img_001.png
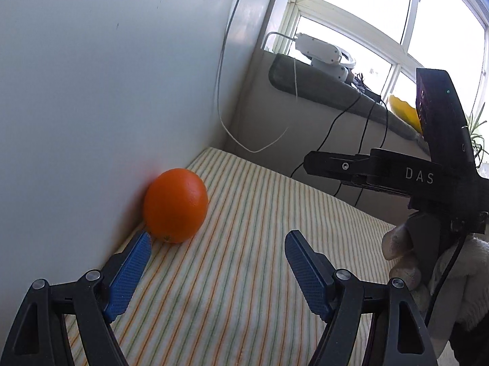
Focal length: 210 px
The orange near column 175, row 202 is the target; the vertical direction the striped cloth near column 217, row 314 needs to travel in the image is up.
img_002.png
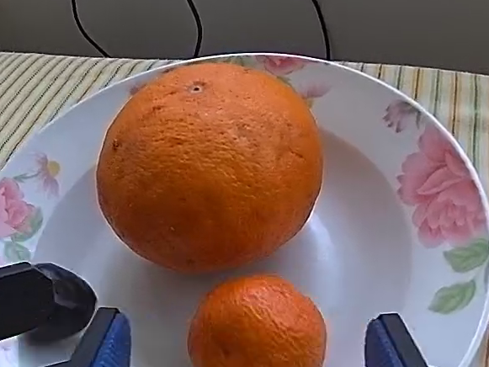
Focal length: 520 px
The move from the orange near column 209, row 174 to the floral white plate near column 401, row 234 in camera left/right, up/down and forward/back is 0.06 metres to the right, 0.02 metres down and 0.03 metres forward.
